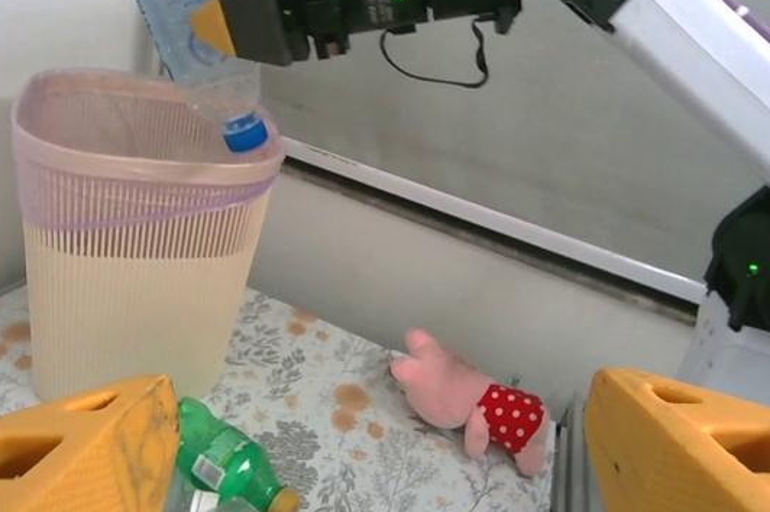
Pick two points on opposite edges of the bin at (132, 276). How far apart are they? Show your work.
Physical span ≈ 21.4 cm
Edge pixels: (24, 235), (261, 231)
Span in pixels = √((261 − 24)² + (235 − 231)²) = 237 px
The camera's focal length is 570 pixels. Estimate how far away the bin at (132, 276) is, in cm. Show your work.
Depth = focal length × physical span ÷ span in pixels = 570 × 21.4 ÷ 237 = 51.5 cm
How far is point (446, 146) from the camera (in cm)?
82.2
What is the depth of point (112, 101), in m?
0.666
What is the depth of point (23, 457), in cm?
7.2
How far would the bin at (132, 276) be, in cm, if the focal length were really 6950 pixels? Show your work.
Depth = focal length × physical span ÷ span in pixels = 6950 × 21.4 ÷ 237 = 627.6 cm
